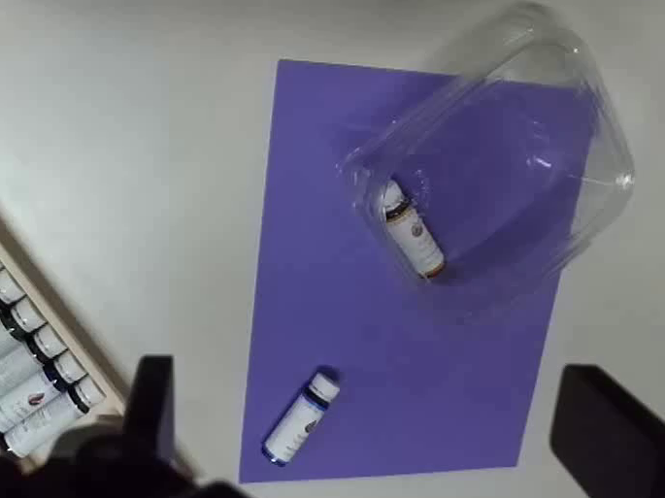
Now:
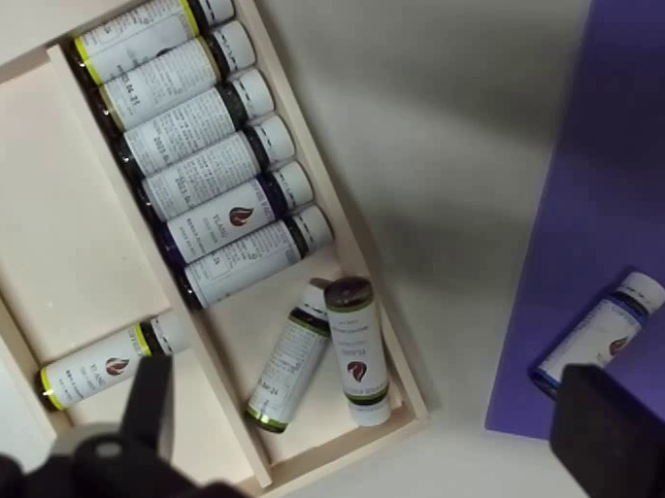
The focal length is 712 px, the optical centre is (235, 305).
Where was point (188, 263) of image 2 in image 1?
[4, 432]
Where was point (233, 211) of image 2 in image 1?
[29, 397]
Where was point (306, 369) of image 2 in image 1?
hidden
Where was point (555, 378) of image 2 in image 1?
[275, 452]
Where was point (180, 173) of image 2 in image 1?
out of view
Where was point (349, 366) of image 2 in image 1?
hidden
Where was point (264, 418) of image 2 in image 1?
out of view
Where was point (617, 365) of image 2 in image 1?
[322, 424]
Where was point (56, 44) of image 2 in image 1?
out of view
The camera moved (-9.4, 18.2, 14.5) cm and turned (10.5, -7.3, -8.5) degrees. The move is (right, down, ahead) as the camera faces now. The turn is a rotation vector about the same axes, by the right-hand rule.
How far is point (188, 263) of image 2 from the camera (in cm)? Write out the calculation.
Same point in image 1: (4, 432)
Lens distortion: small
Without the rotation = (4, 432) rotated by (-10.5, 7.3, 8.5) degrees = (67, 535)
Disparity in y = 535 − 263 = 272 px
Pixels from centre = 535 − 305 = 230 px
Depth = (focal length × move down − pixels from centre × move ahead) / disparity = (712 × 18.2 − 230 × 14.5) / 272 = (12958.4 − 3335) / 272 = 9623.4 / 272 = 35.4 cm
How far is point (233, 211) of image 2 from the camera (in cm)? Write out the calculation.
Same point in image 1: (29, 397)
Lens distortion: small
Without the rotation = (29, 397) rotated by (-10.5, 7.3, 8.5) degrees = (97, 504)
Disparity in y = 504 − 211 = 293 px
Pixels from centre = 504 − 305 = 199 px
Depth = (focal length × move down − pixels from centre × move ahead) / disparity = (712 × 18.2 − 199 × 14.5) / 293 = (12958.4 − 2885.5) / 293 = 10072.9 / 293 = 34.4 cm
